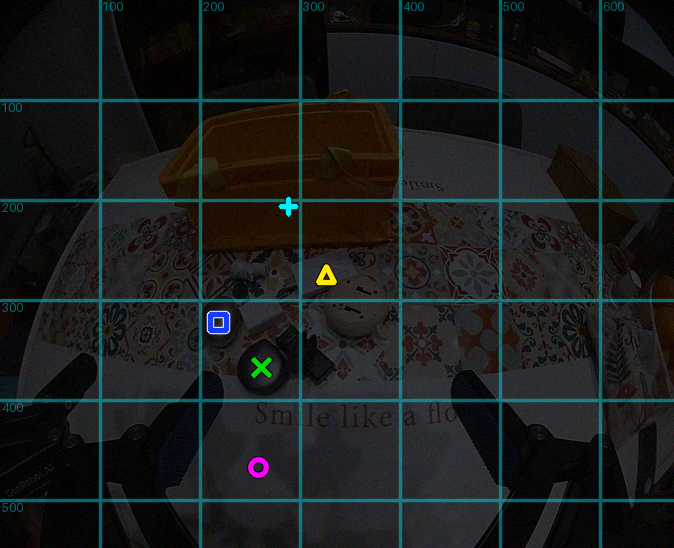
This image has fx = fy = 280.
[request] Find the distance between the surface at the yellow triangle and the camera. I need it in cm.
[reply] 34.1 cm
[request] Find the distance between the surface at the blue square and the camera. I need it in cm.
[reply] 29.3 cm
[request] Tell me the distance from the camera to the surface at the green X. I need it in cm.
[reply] 26.4 cm
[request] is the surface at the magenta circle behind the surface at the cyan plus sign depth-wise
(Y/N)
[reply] N
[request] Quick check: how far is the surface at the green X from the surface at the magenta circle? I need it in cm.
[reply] 11.1 cm
